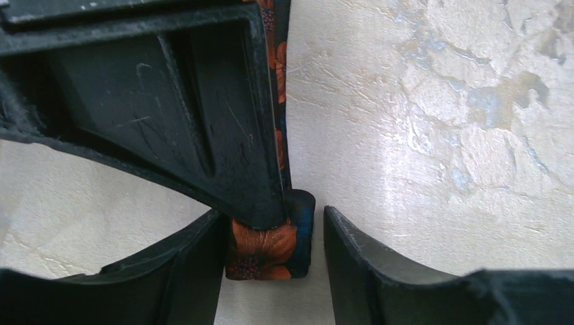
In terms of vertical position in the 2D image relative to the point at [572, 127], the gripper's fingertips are further down.
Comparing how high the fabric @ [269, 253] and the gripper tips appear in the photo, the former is lower.
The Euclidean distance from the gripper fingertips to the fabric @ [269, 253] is 2.7cm.
